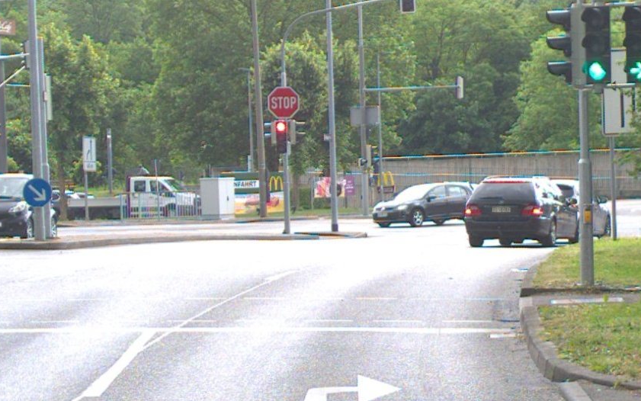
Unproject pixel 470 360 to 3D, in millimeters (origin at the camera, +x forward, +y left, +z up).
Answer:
(21958, -1266, -1340)

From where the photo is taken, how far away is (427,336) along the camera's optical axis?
2503 centimetres

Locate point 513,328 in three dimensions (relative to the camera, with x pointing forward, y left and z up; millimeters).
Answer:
(25994, -1921, -1272)

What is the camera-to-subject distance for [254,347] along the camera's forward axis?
23.4 metres

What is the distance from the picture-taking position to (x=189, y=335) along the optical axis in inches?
994

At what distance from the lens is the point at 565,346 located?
21.5 m

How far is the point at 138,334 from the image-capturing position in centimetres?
2529

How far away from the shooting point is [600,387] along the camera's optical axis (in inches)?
726

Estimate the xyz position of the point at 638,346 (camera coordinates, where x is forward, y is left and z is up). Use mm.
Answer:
(20192, -2462, -1120)

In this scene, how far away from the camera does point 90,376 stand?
20.9 meters

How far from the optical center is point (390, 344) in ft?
78.2

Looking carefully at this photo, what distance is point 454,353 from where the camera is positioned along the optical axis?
75.1ft
